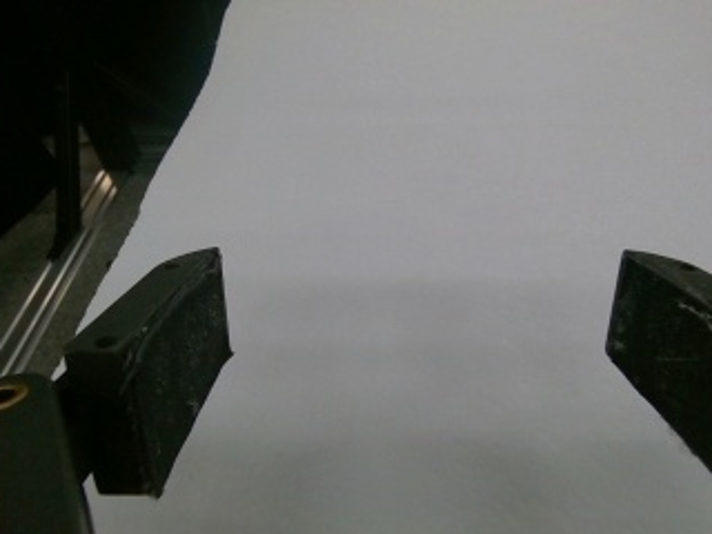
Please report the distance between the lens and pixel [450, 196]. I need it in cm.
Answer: I'd say 20.2 centimeters.
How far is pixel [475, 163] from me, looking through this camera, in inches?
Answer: That's 8.5 inches.
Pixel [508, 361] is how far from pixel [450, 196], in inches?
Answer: approx 3.1 inches
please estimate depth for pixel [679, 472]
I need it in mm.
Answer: Looks like 123 millimeters.
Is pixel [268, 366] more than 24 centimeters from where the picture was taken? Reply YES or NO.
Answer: NO
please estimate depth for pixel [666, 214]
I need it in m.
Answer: Pixel [666, 214] sits about 0.188 meters away.
